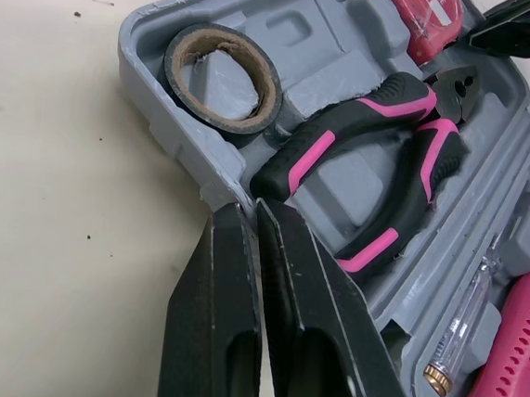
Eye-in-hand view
How wide is the tape roll, so I know how far to open the claw? Reply in plain English. I'd put it at 4.0 cm.
